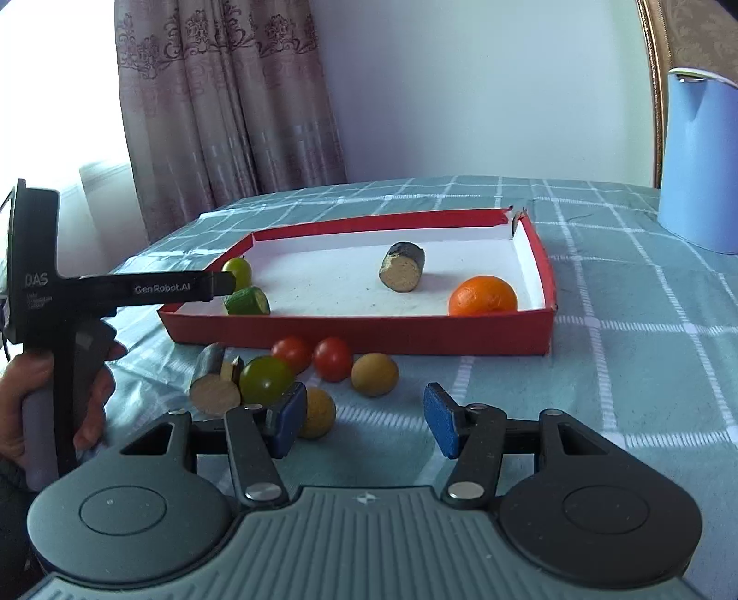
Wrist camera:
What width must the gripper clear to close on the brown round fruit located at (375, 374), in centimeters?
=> about 2.7 cm
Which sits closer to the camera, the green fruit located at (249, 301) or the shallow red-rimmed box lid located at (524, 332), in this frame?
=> the shallow red-rimmed box lid
